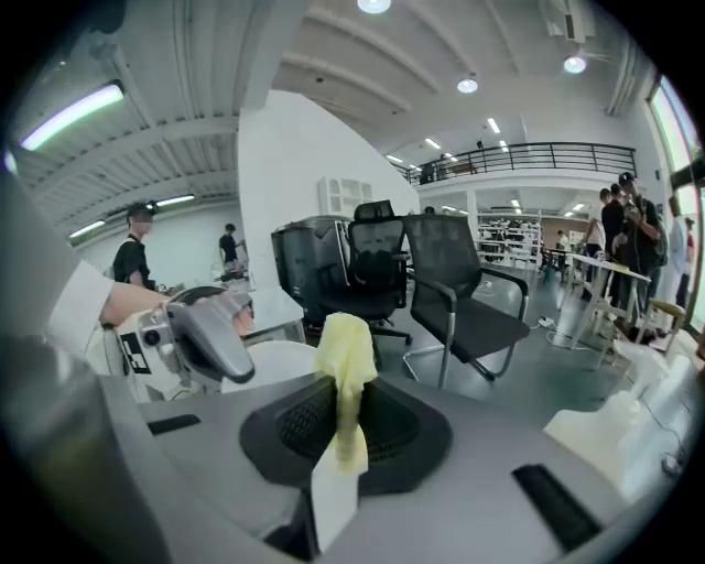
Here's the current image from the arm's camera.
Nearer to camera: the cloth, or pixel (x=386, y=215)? cloth
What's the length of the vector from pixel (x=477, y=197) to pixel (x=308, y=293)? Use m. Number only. 6.24
